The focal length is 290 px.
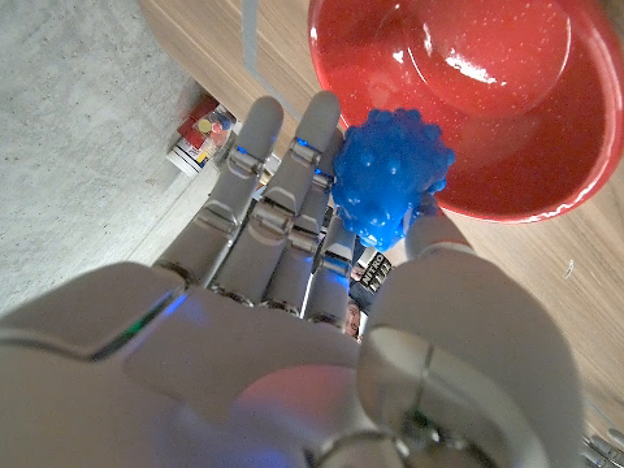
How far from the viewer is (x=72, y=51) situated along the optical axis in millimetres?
473

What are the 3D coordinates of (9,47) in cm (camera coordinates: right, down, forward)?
(-37.8, -21.7, 39.6)

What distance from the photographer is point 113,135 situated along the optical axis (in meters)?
0.70

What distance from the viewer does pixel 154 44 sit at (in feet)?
2.02

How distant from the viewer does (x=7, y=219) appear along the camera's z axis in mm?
597

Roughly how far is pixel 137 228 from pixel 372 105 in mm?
1347

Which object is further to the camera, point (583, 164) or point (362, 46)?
point (362, 46)

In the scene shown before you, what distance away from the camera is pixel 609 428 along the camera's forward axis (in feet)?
1.80

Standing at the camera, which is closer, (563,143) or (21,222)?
(563,143)

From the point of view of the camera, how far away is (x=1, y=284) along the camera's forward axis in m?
0.72

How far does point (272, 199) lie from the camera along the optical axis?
0.376 ft

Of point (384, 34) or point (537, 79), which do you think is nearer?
point (537, 79)

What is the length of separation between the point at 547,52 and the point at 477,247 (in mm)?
246

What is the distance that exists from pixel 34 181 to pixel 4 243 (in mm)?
158

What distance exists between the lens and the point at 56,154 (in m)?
0.59

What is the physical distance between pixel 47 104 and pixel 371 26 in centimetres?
56.4

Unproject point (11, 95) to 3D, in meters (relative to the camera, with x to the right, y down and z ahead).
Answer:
(-0.419, -0.179, 0.439)
